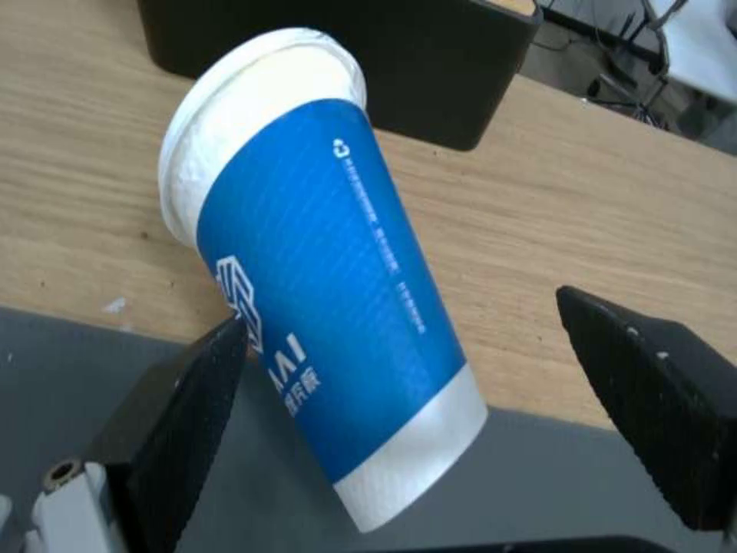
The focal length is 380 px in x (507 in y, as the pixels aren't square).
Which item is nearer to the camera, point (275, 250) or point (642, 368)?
point (642, 368)

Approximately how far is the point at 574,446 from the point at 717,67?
6.008 ft

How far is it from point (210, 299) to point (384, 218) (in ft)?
0.330

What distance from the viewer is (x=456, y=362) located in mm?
132

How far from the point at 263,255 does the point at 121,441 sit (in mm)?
60

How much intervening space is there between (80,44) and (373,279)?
9.65 inches

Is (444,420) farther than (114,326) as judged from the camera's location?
No

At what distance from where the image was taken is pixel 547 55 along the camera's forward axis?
2075 mm

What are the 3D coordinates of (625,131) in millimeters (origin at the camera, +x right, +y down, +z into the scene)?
(260, -113, 374)

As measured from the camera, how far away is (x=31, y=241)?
0.173m

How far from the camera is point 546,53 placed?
2.076 meters

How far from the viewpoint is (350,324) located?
0.396 ft

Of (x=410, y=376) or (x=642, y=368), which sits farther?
(x=410, y=376)

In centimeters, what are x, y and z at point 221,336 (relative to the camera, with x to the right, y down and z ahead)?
(-4.1, 1.2, 10.4)

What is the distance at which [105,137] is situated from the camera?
210mm

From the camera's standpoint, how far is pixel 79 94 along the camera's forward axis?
218mm

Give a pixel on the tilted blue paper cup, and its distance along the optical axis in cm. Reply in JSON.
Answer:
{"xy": [322, 268], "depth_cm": 12.1}

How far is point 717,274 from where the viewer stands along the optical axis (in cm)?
30.4
